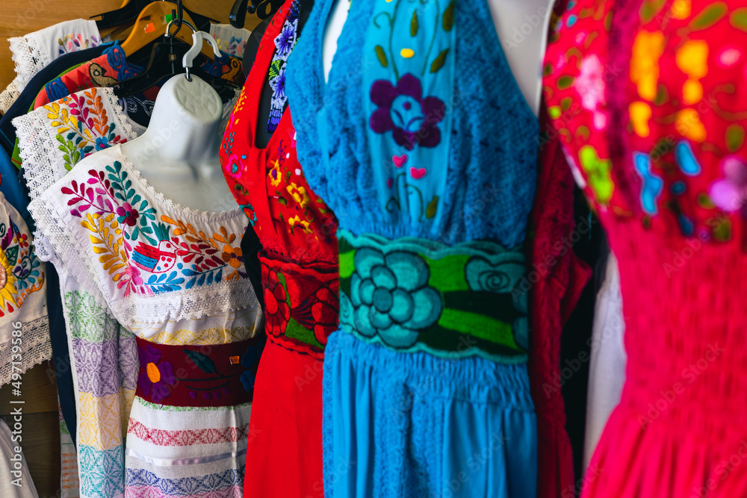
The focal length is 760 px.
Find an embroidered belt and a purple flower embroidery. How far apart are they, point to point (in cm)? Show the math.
Embroidered belt: pixel (435, 296), depth ~ 103.9 cm
Purple flower embroidery: pixel (406, 113), depth ~ 100.7 cm
Offset in the image plane ~ 24.9 cm
Depth offset = 103.9 - 100.7 = 3.2 cm
Straight-line distance = sqrt(offset in the image plane**2 + depth offset**2) = sqrt(24.9**2 + 3.2**2) = 25.1 cm
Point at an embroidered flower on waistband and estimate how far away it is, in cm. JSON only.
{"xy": [392, 296], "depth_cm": 107.2}
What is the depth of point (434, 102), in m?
0.987
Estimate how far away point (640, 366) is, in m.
0.895
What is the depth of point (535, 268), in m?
1.038
